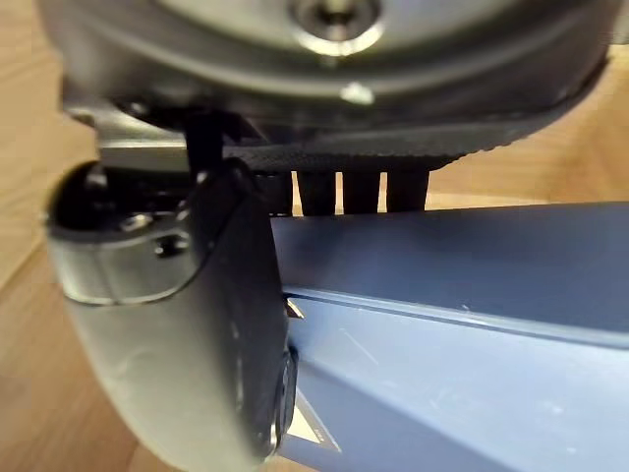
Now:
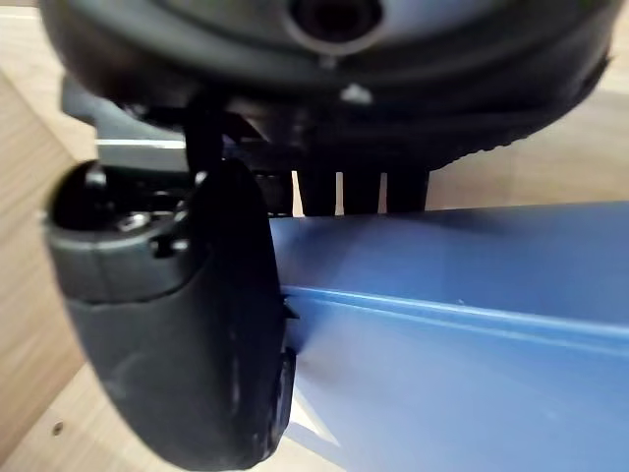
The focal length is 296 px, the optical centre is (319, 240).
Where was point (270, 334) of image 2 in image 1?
on the gripper
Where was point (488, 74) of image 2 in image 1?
on the gripper
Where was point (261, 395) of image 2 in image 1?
on the gripper
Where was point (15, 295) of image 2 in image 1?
hidden
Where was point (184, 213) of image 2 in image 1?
on the gripper
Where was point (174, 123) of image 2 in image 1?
on the gripper
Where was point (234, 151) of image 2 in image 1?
on the gripper
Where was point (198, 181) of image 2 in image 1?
on the gripper
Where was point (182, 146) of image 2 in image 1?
moved
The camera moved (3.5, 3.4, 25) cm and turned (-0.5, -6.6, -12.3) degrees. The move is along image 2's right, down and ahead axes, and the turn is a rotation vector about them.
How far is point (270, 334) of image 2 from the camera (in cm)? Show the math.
Match in image 1: it moves with the camera, so can't triangulate
Depth by eye: about 7.4 cm
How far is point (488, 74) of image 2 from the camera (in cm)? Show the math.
Match in image 1: it moves with the camera, so can't triangulate
Depth by eye: about 4.2 cm
